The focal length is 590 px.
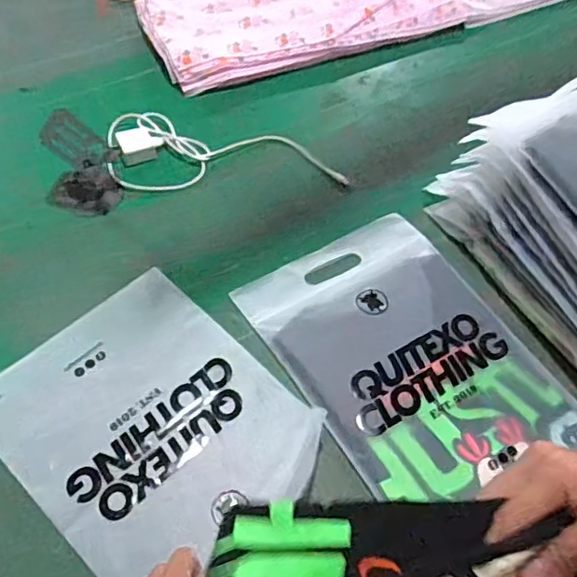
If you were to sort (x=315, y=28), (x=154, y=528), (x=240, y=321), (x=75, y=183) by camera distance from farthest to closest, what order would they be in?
1. (x=315, y=28)
2. (x=75, y=183)
3. (x=240, y=321)
4. (x=154, y=528)

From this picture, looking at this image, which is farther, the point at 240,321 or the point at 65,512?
the point at 240,321

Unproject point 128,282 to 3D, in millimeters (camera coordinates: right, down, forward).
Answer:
(-184, -5, 682)

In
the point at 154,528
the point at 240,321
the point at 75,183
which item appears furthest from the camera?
the point at 75,183

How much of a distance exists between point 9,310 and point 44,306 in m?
0.039

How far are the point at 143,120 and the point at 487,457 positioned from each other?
0.597m

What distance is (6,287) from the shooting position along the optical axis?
2.247ft

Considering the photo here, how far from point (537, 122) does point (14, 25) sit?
815 millimetres

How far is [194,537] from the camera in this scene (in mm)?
527

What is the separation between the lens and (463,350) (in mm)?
638

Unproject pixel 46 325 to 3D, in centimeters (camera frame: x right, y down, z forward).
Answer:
(-26.8, 4.2, 65.4)

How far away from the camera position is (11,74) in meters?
0.919

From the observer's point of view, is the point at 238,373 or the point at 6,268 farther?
the point at 6,268

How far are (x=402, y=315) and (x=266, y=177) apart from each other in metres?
0.267

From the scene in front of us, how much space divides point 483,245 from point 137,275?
40.9 centimetres

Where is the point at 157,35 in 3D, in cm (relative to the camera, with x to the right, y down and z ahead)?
(-19.3, -36.8, 89.8)

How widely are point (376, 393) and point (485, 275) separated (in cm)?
21.8

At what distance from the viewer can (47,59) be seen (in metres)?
0.937

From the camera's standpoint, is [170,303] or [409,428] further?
[170,303]

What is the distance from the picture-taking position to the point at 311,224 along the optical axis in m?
0.744

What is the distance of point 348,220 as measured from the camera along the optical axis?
754 mm

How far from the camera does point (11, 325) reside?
0.657 m

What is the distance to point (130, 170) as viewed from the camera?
77.8cm
